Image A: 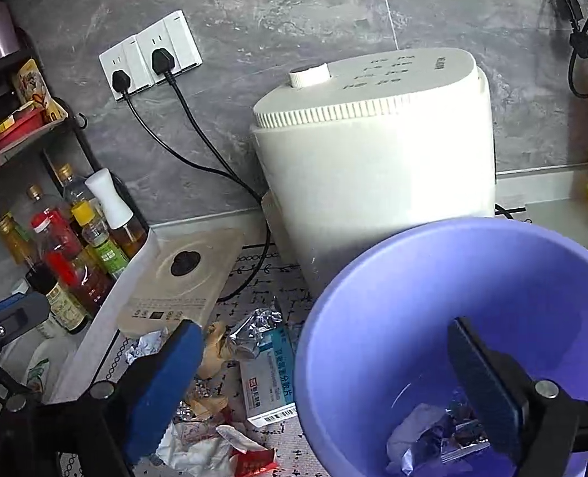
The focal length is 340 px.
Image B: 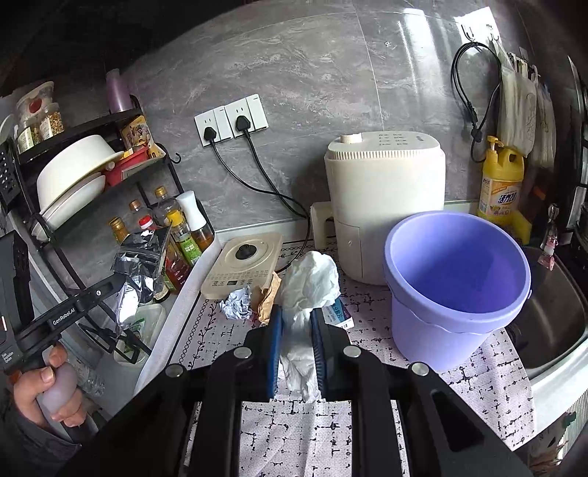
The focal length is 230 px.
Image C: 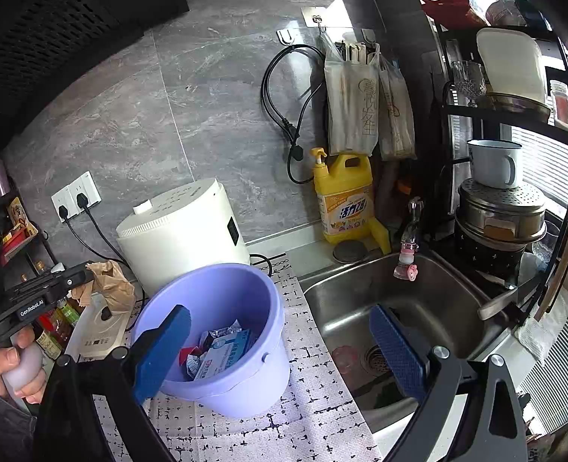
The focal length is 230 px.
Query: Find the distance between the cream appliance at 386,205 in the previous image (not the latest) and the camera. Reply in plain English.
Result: The cream appliance at 386,205 in the previous image (not the latest) has a depth from the camera of 30.1 cm.
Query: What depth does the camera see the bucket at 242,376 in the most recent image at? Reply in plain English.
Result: From where the picture was taken, the bucket at 242,376 in the most recent image is about 17.0 cm away.
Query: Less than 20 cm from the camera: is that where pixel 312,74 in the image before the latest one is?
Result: no
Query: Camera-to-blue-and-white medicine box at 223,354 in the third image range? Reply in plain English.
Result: The blue-and-white medicine box at 223,354 in the third image lies at roughly 26.2 cm from the camera.
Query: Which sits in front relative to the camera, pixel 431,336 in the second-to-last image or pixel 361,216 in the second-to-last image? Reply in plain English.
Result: Weighing pixel 431,336 in the second-to-last image against pixel 361,216 in the second-to-last image for camera distance, the nearer is pixel 431,336 in the second-to-last image.
